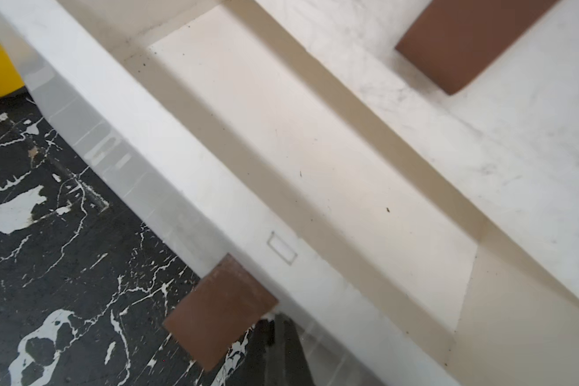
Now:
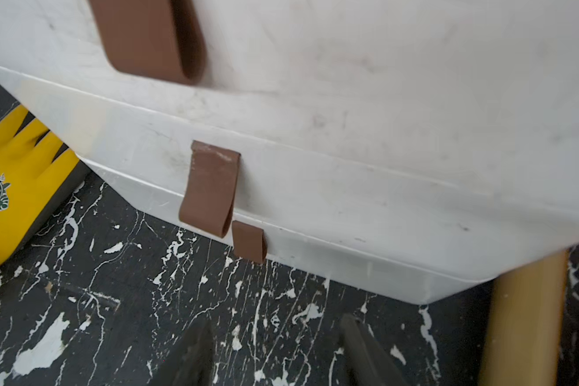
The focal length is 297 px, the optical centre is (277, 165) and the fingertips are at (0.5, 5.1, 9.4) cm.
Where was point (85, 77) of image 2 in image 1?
[292, 8]
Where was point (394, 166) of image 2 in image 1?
[509, 228]
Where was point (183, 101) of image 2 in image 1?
[380, 86]
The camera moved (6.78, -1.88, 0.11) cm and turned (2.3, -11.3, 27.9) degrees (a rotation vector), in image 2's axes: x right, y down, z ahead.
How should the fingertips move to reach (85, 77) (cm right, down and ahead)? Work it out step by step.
Same point in image 1: (292, 8)
Lens distortion: small
With the camera's turn undone = (292, 8) rotated by (-2.3, 11.3, -27.9) degrees = (276, 19)
Shift in x = 276 - 85 = 191 px
Pixels from centre = 276 - 277 = -1 px
Depth = (focal length · move right - pixels from centre · move ahead) / shift = (297 · 6.78 - (-1) · 0.11) / 191 = (2013.66 - (-0.11)) / 191 = 2013.77 / 191 = 10.5 cm
Right of the camera ≈ -6.8 cm
Down from the camera ≈ -2.9 cm
Offset = (right, down, depth) - fingertips = (-6.8, -2.9, 10.5) - (0.5, 5.1, 9.4) = (-7.3, -8.0, 1.1) cm
Between the fingers? no
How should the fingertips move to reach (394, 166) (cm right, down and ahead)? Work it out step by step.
Same point in image 1: (509, 228)
Lens distortion: small
With the camera's turn undone = (509, 228) rotated by (-2.3, 11.3, -27.9) degrees = (628, 97)
Shift in x = 628 - 394 = 234 px
Pixels from centre = 628 - 277 = 351 px
Depth = (focal length · move right - pixels from centre · move ahead) / shift = (297 · 6.78 - 351 · 0.11) / 234 = (2013.66 - 38.61) / 234 = 1975.05 / 234 = 8.4 cm
Right of the camera = (x - centre x) · depth / focal length = (394 - 277) · 8.4 / 297 = 3.3 cm
Down from the camera = (y - centre y) · depth / focal length = (166 - 165) · 8.4 / 297 = 0.0 cm
Offset = (right, down, depth) - fingertips = (3.3, 0.0, 8.4) - (0.5, 5.1, 9.4) = (2.8, -5.1, -1.0) cm
Between the fingers? no
